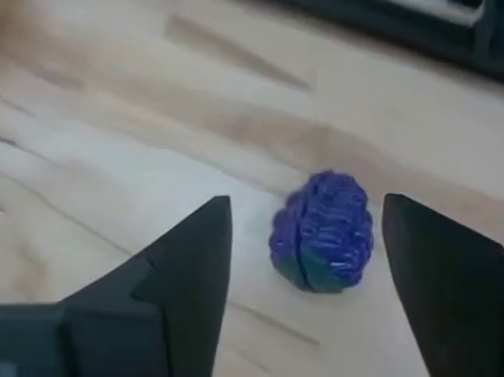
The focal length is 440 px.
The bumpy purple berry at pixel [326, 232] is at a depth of 19 centimeters.
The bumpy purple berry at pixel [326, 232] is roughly 5 centimeters across.
